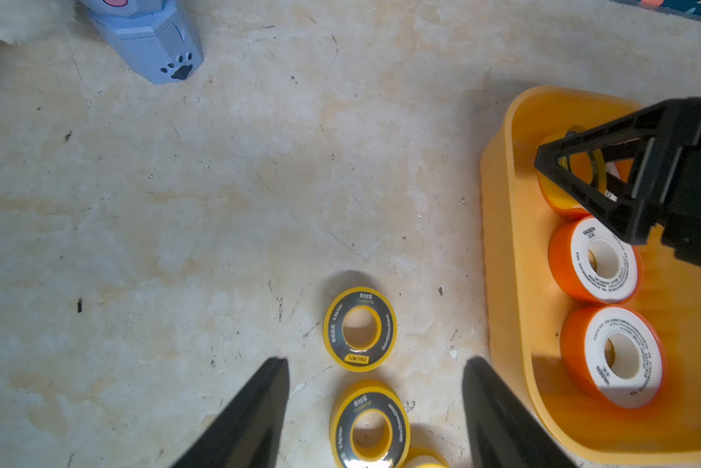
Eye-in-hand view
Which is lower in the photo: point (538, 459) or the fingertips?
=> point (538, 459)
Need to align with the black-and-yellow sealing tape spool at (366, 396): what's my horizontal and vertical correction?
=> left: 10 mm, down: 115 mm
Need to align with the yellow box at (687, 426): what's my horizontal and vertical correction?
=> right: 203 mm, down: 123 mm
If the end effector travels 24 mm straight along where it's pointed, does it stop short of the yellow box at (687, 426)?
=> yes
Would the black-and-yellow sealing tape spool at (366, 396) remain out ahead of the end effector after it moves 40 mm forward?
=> yes
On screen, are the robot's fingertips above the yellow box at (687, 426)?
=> yes
